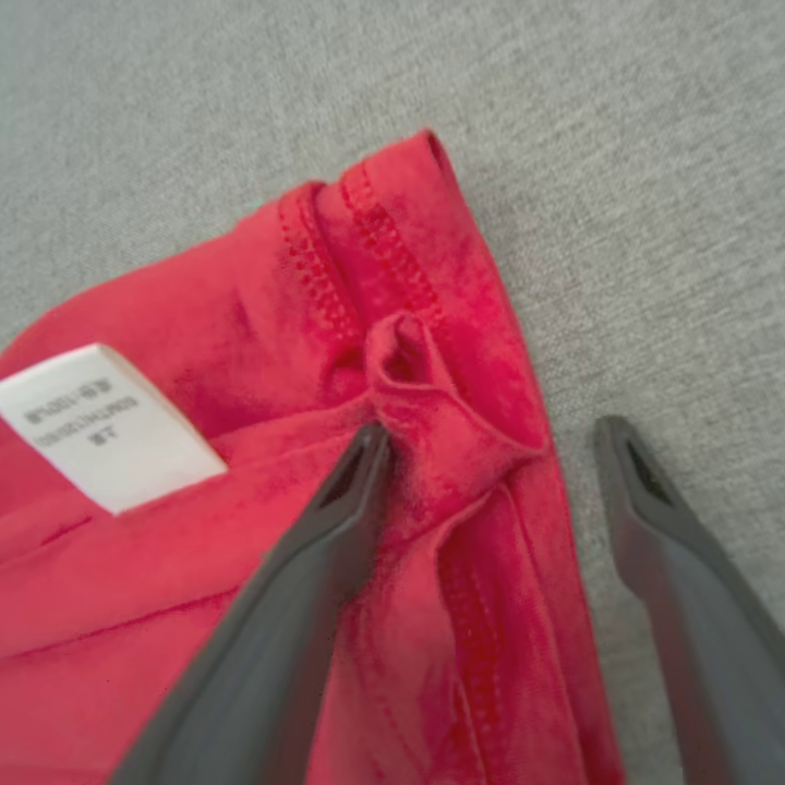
Prompt: depth of the care label at (83, 407)
Measure in cm. Tell me briefly.
Response: 9.3 centimetres from the camera.

Prompt: Quick check: width of the care label at (83, 407), in cm? Tell me briefly.
Response: Looks like 3.6 centimetres.

